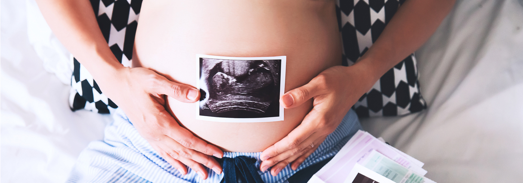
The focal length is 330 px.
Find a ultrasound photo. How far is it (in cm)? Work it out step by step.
Position in the image: (240, 88)
Opposite edges: (197, 86), (283, 87)
Size in the image = sqrt((283 - 197)^2 + (87 - 86)^2) = 86 px
Real size ≈ 10.6 cm
Distance from the camera = focal length * real size / size in the image = 330 * 10.6 / 86 = 40.7 cm
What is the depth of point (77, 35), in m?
0.456
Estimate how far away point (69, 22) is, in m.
0.457
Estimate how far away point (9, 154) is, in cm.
50.9
